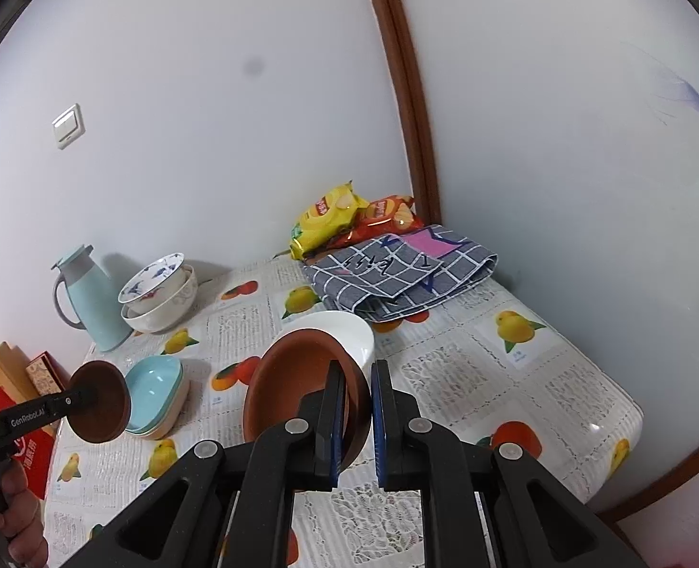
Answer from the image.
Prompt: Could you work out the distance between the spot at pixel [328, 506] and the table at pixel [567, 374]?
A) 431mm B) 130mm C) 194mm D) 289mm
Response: D

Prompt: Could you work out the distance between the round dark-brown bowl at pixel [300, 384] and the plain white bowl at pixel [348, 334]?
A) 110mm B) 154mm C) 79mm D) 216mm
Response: D

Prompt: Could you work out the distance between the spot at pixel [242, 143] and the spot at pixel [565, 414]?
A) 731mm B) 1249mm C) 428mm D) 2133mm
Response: A

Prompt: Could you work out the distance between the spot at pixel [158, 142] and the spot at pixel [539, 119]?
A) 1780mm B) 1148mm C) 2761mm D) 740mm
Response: D

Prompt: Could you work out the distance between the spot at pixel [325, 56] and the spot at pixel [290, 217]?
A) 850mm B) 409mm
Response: B

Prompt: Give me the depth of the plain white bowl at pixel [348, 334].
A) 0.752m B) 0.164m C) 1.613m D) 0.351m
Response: D

